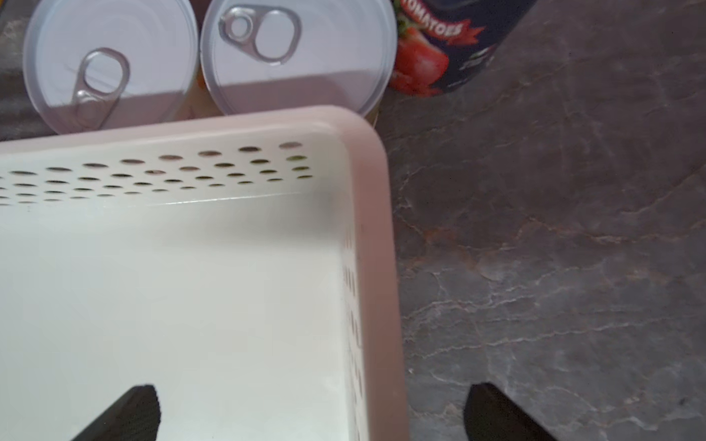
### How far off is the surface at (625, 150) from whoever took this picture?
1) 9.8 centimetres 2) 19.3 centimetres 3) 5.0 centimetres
2

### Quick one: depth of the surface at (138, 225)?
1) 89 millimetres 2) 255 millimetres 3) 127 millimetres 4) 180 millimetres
4

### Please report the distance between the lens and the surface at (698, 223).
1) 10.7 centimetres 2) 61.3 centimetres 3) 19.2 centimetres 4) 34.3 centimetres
3

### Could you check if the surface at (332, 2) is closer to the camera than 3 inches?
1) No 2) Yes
1

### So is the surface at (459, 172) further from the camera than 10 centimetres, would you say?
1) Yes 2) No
1

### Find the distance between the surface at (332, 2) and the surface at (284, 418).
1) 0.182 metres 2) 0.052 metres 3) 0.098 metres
1

